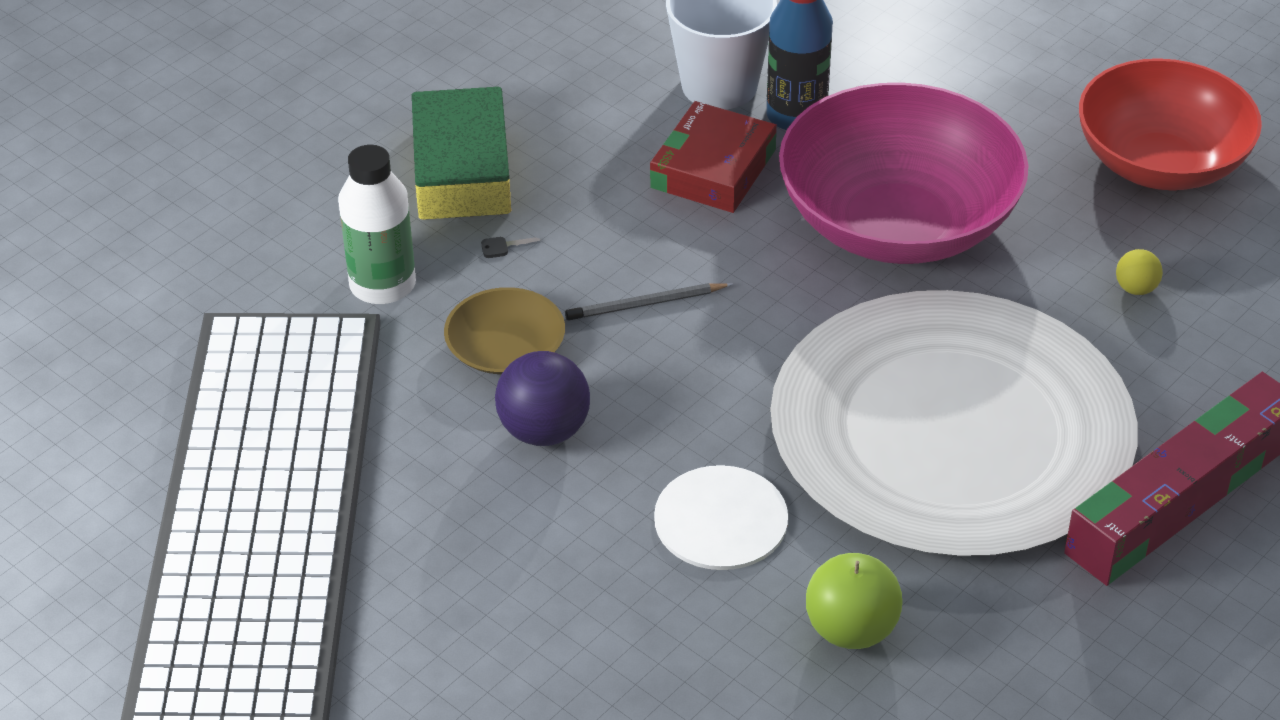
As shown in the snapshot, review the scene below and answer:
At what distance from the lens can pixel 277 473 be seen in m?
1.665

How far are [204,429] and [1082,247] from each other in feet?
2.217

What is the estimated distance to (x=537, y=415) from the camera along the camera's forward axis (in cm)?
165.9

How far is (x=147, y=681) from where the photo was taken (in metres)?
1.539

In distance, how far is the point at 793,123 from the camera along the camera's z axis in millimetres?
1859

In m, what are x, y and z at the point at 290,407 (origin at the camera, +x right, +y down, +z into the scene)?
(-0.248, 0.034, 1.709)

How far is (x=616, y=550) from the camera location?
64.40 inches

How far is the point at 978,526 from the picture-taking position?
5.361ft

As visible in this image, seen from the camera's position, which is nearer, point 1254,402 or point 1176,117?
point 1254,402

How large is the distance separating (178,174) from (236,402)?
280mm

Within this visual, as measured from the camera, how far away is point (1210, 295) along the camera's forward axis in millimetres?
1808

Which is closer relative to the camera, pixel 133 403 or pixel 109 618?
pixel 109 618

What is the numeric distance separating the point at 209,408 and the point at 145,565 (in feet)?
0.444

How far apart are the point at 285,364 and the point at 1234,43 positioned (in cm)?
85.0

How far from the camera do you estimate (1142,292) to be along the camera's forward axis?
1.794 m

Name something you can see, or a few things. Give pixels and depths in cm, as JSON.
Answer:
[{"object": "sponge", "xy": [460, 153], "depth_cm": 186.8}, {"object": "plate", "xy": [952, 421], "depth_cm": 171.3}]

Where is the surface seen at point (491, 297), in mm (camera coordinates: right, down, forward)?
(-110, -46, 1791)

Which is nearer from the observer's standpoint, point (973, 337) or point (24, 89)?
point (973, 337)
